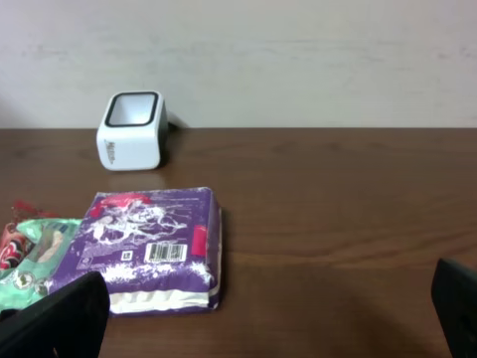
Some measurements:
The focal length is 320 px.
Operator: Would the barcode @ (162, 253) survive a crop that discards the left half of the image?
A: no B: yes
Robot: A: no
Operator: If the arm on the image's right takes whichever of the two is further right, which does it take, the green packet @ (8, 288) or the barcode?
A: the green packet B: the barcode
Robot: B: the barcode
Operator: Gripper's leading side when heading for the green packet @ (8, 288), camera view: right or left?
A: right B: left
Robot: B: left
